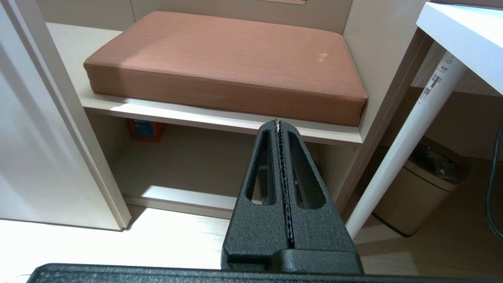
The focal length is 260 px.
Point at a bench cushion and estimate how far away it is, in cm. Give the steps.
Position in the image: (213, 62)
Edge pixels: (100, 48), (360, 80)
Size in the image = √((360 − 100)² + (80 − 48)²) = 262 px
Actual size ≈ 66.2 cm
Distance from the camera = focal length × actual size ÷ size in the image = 260 × 66.2 ÷ 262 = 65.7 cm
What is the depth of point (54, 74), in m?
0.479
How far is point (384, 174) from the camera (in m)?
0.551
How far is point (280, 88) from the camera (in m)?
0.589
